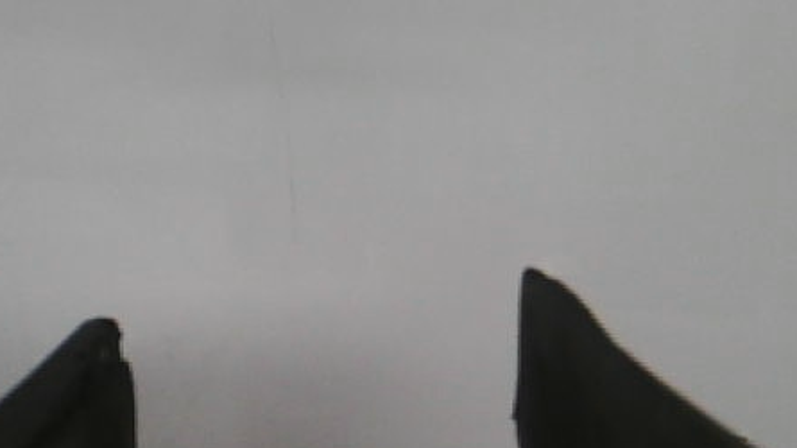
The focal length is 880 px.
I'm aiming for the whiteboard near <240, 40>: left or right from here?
left
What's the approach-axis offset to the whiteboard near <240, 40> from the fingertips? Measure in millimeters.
about 194 mm
